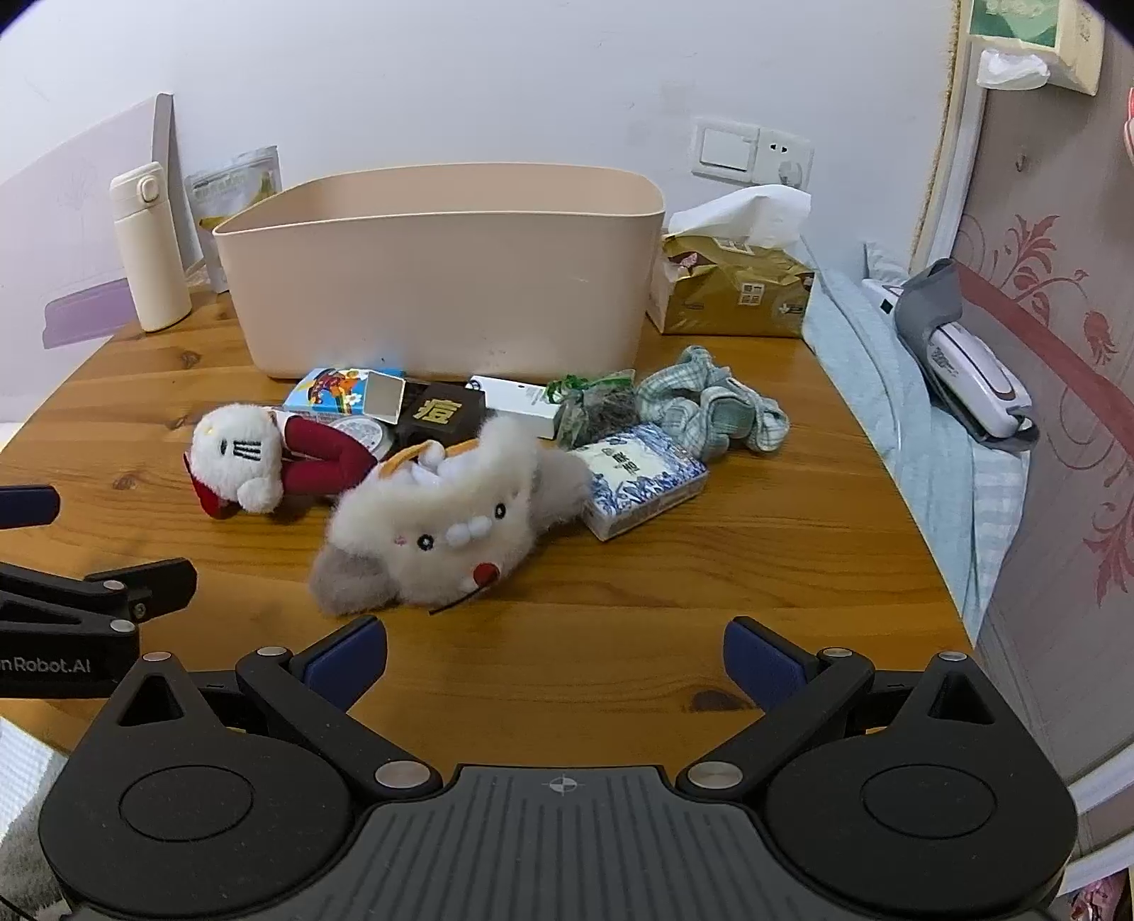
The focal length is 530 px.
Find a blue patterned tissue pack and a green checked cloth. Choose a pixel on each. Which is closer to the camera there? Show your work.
Blue patterned tissue pack: pixel (643, 475), depth ~ 24.3 cm
Green checked cloth: pixel (694, 391), depth ~ 28.6 cm
Depths: 24.3 < 28.6
Closer to the camera: blue patterned tissue pack
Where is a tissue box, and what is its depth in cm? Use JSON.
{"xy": [714, 285], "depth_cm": 36.7}
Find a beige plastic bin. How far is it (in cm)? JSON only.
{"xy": [451, 270], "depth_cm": 27.2}
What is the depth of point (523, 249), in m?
0.263
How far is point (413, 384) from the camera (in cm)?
26.8
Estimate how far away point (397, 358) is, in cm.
30.9
